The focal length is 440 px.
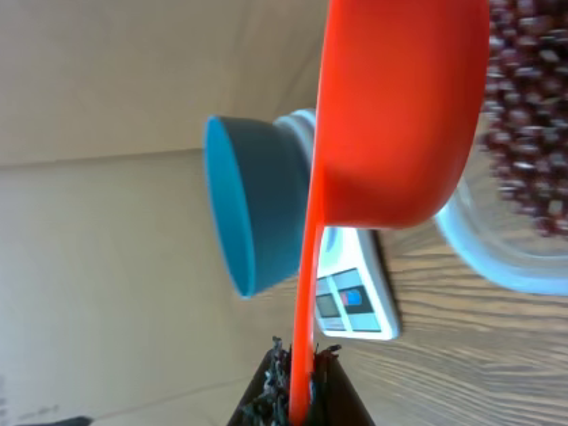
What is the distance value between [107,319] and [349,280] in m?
0.904

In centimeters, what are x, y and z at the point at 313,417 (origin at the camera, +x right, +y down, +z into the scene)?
(0.5, 3.2, 6.9)

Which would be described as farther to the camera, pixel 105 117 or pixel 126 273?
pixel 126 273

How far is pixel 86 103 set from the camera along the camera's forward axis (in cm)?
83.1

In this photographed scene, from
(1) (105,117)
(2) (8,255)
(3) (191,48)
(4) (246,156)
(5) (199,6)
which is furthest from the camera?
(2) (8,255)

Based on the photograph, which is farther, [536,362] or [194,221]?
[194,221]

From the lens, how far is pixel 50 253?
109.4 cm

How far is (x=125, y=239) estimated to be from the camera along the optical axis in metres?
1.138

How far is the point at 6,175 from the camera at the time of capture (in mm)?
1087

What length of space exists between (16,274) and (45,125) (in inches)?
15.65

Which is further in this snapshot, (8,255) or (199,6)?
(8,255)

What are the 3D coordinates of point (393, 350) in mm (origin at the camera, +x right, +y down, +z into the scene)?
(92, 115, 363)

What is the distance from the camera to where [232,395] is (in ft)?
3.836

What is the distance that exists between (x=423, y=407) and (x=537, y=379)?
0.431 ft

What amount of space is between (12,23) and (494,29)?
0.620m

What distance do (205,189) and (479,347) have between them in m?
1.018

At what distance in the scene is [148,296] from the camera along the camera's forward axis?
3.730 ft

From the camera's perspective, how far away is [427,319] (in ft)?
1.008

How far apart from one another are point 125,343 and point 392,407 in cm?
89.1

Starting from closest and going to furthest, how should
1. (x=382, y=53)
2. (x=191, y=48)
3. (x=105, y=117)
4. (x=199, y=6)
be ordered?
(x=382, y=53) < (x=199, y=6) < (x=191, y=48) < (x=105, y=117)

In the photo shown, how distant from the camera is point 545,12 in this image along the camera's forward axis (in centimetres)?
13.9

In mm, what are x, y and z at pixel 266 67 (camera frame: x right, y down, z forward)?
(-22, -188, 569)

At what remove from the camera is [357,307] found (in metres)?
0.376
